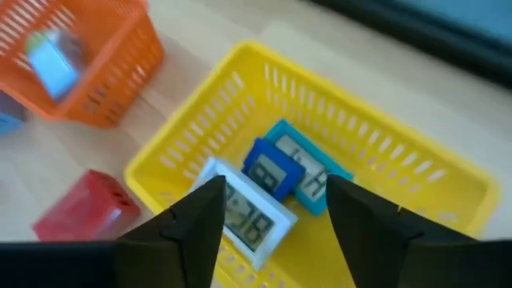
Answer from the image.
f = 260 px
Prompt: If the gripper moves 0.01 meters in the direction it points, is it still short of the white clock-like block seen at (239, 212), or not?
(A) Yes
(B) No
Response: (A)

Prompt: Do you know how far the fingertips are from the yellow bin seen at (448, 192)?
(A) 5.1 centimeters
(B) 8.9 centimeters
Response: (B)

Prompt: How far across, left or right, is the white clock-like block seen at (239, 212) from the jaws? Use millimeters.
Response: left: 20 millimeters

